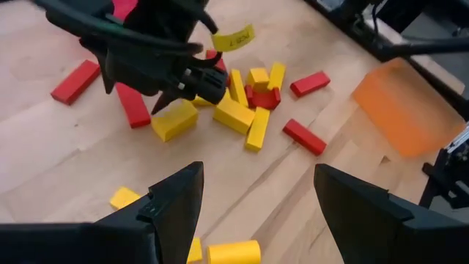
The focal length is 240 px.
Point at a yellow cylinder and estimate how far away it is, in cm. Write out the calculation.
Location: (238, 253)
Opposite edges: (207, 252), (260, 252)
Size in pixels = 260 - 207 = 53 px
Real size ≈ 6.2 cm
Depth = focal length × real size / size in pixels = 240 × 6.2 / 53 = 28.1 cm
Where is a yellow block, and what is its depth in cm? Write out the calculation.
Location: (171, 124)
Opposite edges: (155, 132), (195, 108)
Size in pixels = √((195 - 155)² + (132 - 108)²) = 47 px
Real size ≈ 6.7 cm
Depth = focal length × real size / size in pixels = 240 × 6.7 / 47 = 34.2 cm
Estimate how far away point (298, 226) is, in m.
0.339
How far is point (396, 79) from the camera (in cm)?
47.8
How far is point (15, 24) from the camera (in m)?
0.371
